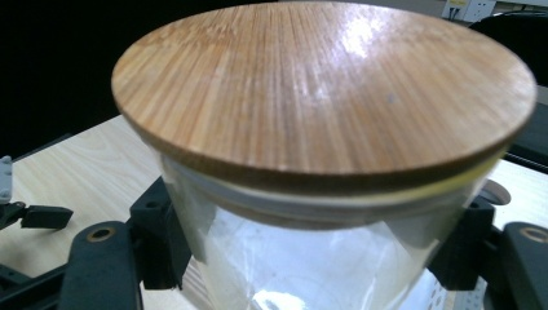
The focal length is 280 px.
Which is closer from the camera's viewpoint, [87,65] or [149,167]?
[149,167]

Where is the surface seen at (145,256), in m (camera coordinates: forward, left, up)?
(0.071, 0.032, -0.026)

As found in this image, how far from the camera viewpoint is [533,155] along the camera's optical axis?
0.46 m

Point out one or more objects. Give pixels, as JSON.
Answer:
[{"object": "round bamboo lid", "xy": [323, 83]}]

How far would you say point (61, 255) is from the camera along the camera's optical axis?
29.4 centimetres

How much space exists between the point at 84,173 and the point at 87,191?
0.131ft

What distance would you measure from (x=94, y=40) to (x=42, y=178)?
1.887ft

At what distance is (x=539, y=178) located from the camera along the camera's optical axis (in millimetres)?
385

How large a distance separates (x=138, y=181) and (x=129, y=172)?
0.03m

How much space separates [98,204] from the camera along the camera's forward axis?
1.136 ft

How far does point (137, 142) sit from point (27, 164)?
14.9 centimetres

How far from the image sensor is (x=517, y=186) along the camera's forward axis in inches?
14.64

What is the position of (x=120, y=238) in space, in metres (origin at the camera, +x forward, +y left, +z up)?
(0.063, 0.034, -0.019)

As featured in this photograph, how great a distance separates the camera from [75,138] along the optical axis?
45.0 centimetres

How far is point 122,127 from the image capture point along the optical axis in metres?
0.47

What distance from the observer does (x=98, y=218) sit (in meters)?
0.33

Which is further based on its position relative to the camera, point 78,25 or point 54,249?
point 78,25

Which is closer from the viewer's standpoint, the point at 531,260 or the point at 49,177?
the point at 531,260
